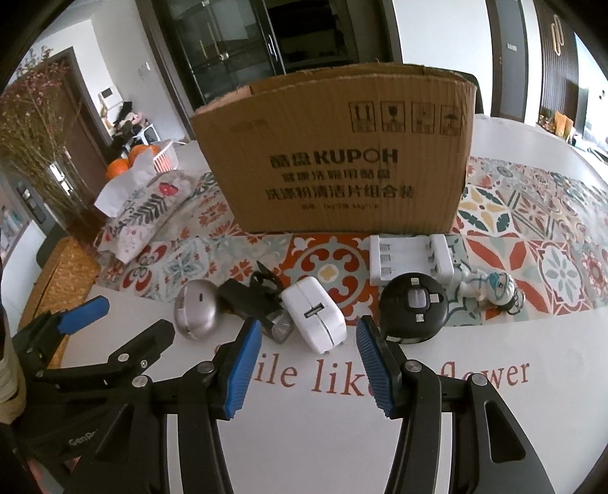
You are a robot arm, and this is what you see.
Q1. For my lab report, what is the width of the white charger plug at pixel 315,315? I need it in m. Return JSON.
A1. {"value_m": 0.029}

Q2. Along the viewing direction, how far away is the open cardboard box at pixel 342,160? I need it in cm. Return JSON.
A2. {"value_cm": 17.0}

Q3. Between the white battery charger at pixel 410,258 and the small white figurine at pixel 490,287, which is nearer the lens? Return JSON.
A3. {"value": "small white figurine"}

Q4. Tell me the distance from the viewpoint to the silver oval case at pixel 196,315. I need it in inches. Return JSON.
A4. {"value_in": 7.2}

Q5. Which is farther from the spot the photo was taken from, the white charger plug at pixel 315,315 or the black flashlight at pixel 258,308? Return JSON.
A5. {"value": "black flashlight"}

